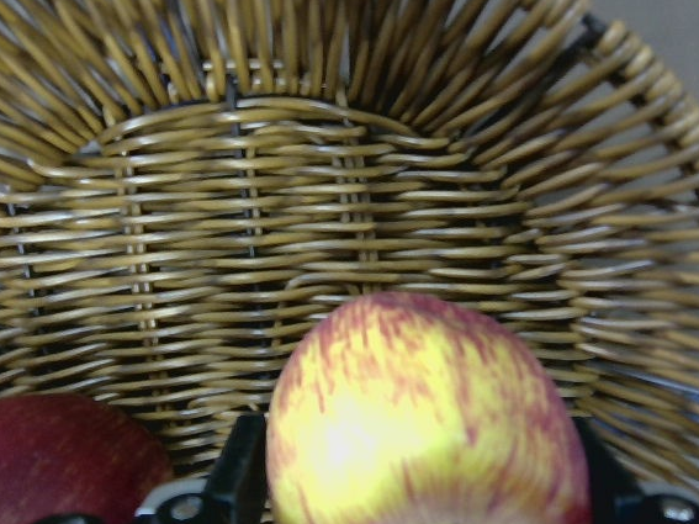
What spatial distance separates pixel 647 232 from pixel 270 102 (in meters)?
0.106

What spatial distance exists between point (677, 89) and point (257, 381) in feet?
0.445

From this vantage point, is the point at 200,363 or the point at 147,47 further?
the point at 200,363

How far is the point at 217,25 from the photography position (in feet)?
0.481

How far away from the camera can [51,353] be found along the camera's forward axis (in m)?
0.179

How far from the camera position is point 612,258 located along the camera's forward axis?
156 mm

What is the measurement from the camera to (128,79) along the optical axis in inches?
6.10

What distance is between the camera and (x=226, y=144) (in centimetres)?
16.2

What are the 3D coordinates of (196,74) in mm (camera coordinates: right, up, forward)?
(-42, 51, 157)

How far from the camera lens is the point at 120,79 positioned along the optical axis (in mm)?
155

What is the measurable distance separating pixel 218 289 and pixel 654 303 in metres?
0.123

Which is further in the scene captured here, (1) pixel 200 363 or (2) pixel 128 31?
(1) pixel 200 363

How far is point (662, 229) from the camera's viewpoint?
0.467 ft

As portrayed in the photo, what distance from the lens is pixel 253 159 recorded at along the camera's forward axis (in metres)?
0.163

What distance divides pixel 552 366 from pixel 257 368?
91 mm

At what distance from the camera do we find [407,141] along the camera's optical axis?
16.2 cm

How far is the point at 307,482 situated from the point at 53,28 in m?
0.121

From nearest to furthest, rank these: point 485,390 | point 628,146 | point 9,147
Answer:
point 485,390 < point 628,146 < point 9,147

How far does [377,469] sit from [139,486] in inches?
3.16

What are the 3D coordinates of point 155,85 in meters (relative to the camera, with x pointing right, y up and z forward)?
(-0.053, 0.048, 0.157)

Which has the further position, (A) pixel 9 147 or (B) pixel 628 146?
(A) pixel 9 147

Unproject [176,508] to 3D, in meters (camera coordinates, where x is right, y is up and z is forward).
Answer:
(-0.032, -0.045, 0.107)

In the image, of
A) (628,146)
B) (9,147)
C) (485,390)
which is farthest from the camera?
(9,147)
